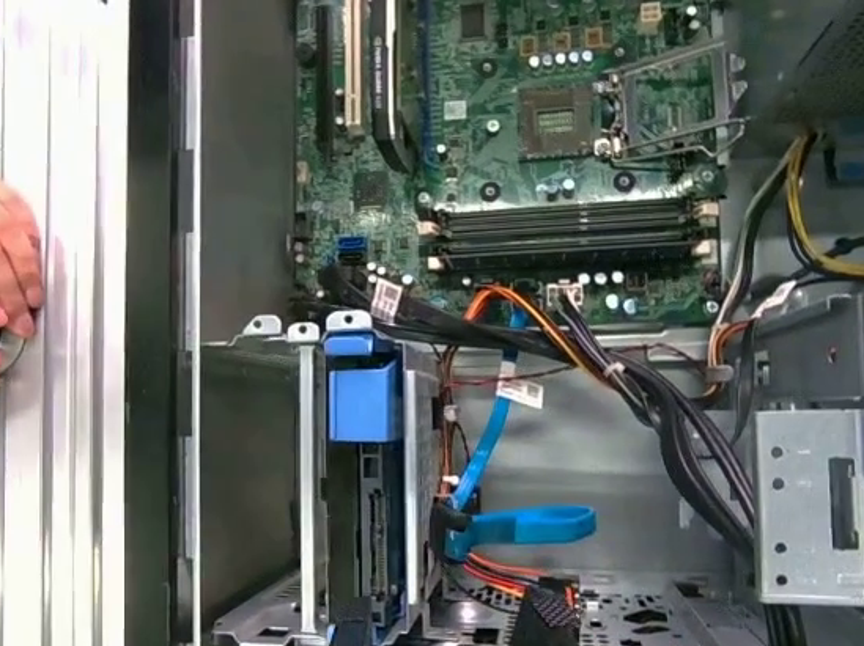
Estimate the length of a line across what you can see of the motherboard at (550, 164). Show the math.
True size ≈ 24.1 cm
Opposite edges: (298, 164), (718, 164)
Size in pixels = 718 − 298 = 420 px
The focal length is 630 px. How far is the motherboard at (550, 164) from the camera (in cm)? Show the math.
Depth = focal length × true size ÷ size in pixels = 630 × 24.1 ÷ 420 = 36.1 cm
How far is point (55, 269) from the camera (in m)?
0.442
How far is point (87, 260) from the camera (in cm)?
43.7
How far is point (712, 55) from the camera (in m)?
0.332
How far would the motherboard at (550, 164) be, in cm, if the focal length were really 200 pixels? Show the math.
Depth = focal length × true size ÷ size in pixels = 200 × 24.1 ÷ 420 = 11.5 cm
